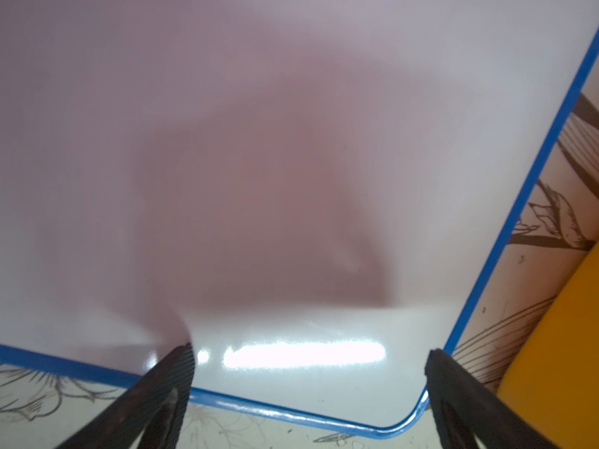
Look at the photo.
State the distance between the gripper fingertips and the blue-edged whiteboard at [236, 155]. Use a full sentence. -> The blue-edged whiteboard at [236, 155] sits 7.7 centimetres from the gripper's fingertips.
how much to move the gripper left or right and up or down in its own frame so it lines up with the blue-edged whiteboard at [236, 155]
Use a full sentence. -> The alignment correction needed for the blue-edged whiteboard at [236, 155] in the tool frame is 2.7 centimetres to the left and 6.7 centimetres up.
